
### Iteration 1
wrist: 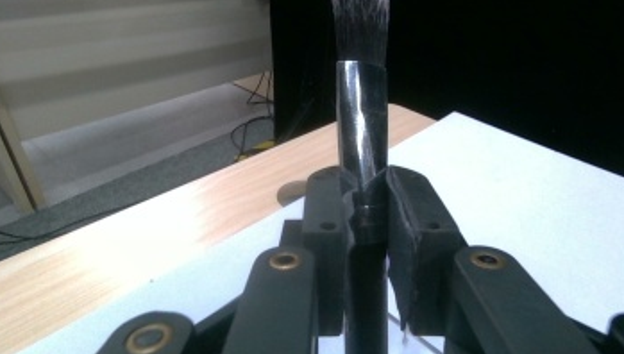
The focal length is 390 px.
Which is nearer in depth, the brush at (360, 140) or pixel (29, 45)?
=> The brush at (360, 140) sits closer.

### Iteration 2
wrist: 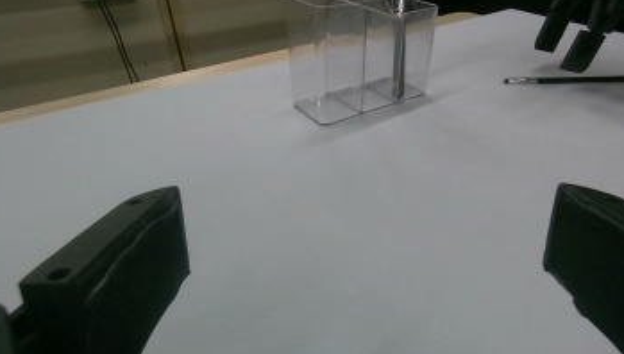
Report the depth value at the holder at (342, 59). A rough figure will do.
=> Somewhere near 31 cm.
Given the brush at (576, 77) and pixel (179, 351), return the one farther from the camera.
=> It would be the brush at (576, 77).
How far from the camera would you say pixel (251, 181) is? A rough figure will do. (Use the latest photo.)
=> Its depth is about 28 cm.

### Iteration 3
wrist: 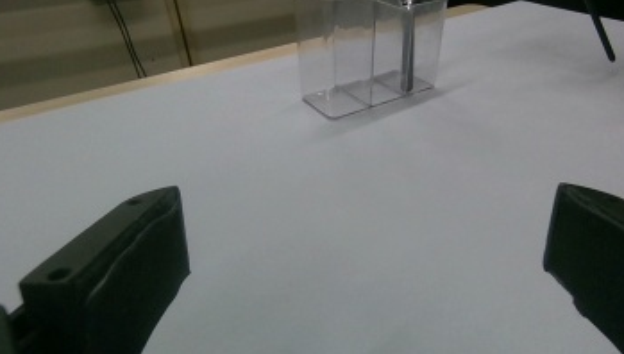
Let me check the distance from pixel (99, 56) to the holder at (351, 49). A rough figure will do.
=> Best guess: 128 cm.
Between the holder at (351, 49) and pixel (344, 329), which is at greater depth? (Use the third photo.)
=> My answer is the holder at (351, 49).
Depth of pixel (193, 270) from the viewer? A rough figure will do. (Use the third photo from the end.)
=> 25 cm or so.
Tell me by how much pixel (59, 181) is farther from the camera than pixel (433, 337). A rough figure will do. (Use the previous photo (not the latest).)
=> Pixel (59, 181) sits 11 cm further back.
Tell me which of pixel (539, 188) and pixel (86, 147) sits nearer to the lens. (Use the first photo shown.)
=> pixel (539, 188)
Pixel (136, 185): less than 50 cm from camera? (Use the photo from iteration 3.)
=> yes
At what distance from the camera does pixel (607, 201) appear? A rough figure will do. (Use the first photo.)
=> Maybe 34 cm.
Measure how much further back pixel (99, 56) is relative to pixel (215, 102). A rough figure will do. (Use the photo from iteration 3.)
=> It's 94 cm deeper.
